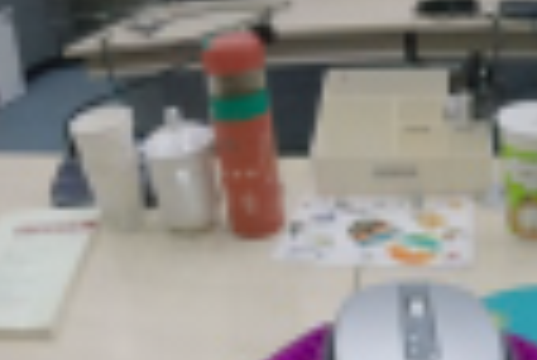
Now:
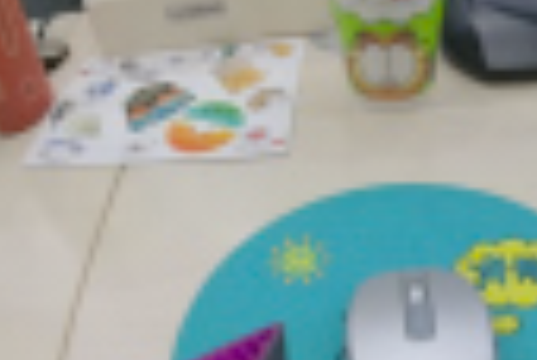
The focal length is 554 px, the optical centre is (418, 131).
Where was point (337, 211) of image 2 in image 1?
[511, 298]
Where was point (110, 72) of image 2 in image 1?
[328, 206]
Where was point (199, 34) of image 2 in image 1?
[395, 187]
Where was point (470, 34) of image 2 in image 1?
out of view
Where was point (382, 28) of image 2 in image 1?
out of view
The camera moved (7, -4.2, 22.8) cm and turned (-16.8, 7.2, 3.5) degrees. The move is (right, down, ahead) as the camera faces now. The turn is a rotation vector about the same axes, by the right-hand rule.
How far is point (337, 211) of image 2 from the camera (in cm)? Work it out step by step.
Match in image 1: (511, 298)
Lens distortion: too large to triangulate
Estimated depth: about 29.7 cm
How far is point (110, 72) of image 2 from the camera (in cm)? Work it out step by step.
Match in image 1: (328, 206)
Lens distortion: too large to triangulate
Estimated depth: about 42.0 cm
